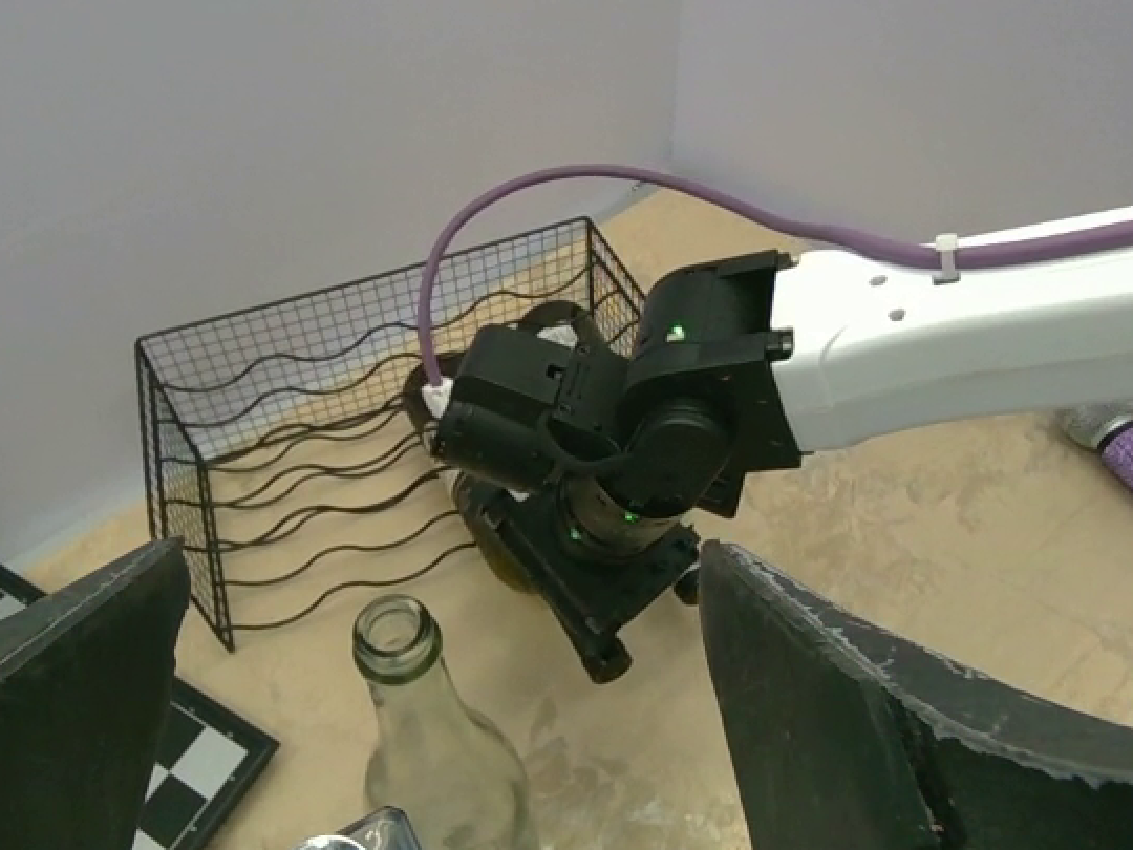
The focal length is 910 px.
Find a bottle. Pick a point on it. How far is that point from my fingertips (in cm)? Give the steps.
Where the fingertips would meet: pixel (441, 555), depth ≈ 14.8 cm
Bottle: pixel (441, 771), depth ≈ 37.2 cm
Ahead = object depth - fingertip depth = 37.2 - 14.8 = 22.4 cm
Right of the fingertips ≈ -1.2 cm
Down from the fingertips ≈ 12.7 cm
Straight-line distance = sqrt(ahead^2 + right^2 + down^2) = sqrt(22.4^2 + (-1.2)^2 + 12.7^2) = 25.8 cm
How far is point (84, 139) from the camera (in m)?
0.619
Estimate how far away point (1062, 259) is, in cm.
29.2
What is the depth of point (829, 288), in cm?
33.0
